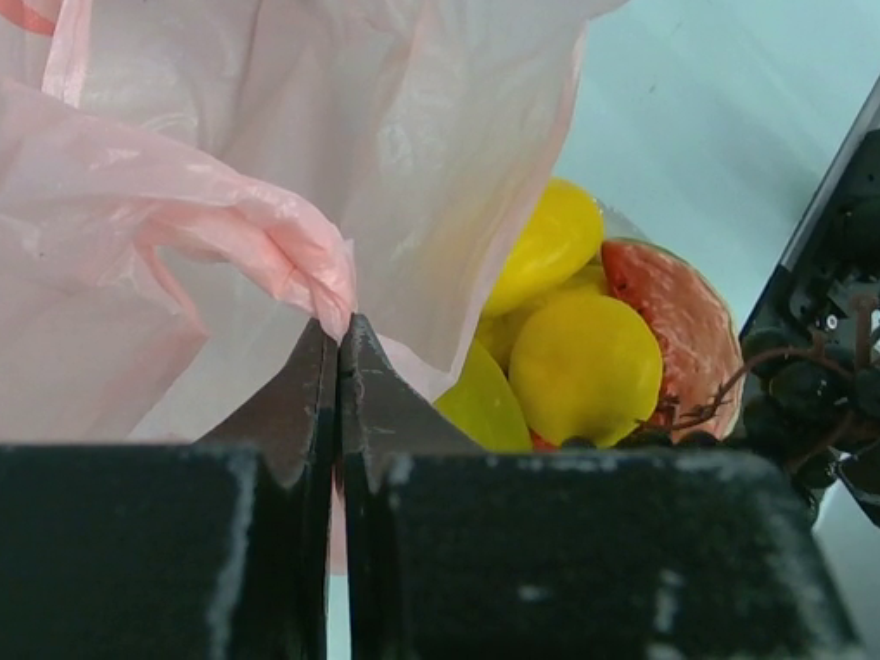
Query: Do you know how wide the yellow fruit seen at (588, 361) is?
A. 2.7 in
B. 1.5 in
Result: A
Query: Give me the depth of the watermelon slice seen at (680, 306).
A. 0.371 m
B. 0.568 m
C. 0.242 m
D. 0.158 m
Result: A
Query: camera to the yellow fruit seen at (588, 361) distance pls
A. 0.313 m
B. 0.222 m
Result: A
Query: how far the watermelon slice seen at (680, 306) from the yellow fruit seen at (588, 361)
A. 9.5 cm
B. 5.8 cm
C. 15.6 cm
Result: A
